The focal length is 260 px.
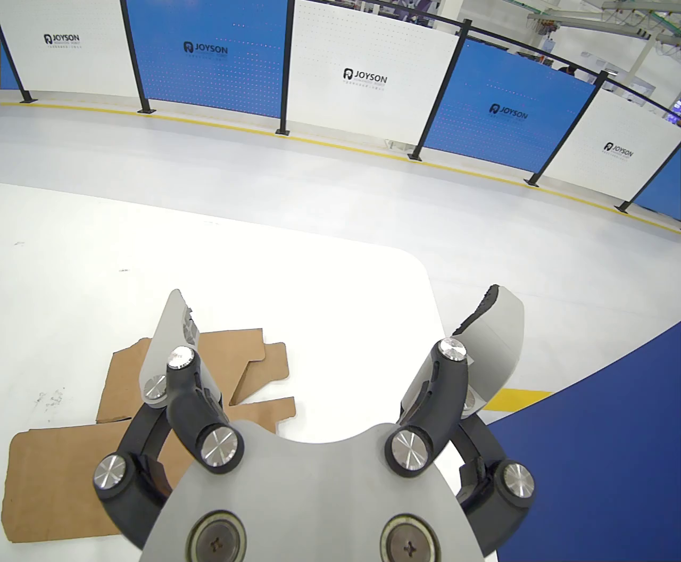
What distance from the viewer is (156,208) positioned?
41.8cm

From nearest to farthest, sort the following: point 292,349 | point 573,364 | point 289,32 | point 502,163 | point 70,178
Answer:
point 292,349
point 573,364
point 70,178
point 289,32
point 502,163

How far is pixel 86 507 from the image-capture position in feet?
0.560

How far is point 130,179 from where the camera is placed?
67.72 inches

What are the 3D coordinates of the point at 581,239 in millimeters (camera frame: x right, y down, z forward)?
(2302, -311, 2219)

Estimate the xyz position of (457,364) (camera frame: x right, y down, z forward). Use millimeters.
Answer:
(38, 28, 77)

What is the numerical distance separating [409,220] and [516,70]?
1.859 metres

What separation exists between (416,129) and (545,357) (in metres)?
2.366

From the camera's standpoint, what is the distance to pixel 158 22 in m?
1.961

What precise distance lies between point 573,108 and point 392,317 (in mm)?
3510

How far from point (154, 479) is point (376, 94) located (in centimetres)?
295.4

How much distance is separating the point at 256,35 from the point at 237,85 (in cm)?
45.7

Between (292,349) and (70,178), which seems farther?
(70,178)

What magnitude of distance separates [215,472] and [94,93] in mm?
3776

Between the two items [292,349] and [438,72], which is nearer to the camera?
[292,349]

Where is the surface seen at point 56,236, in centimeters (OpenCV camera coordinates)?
(-39.9, -5.3, 34.3)

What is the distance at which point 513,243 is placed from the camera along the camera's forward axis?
1954mm

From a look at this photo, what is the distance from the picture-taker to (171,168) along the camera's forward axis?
6.174 feet

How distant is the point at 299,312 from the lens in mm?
335

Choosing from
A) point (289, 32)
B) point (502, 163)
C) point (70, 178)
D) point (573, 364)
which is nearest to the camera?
point (573, 364)

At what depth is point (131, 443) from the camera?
74 mm

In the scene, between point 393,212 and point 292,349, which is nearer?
point 292,349

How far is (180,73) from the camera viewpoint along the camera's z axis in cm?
225.3
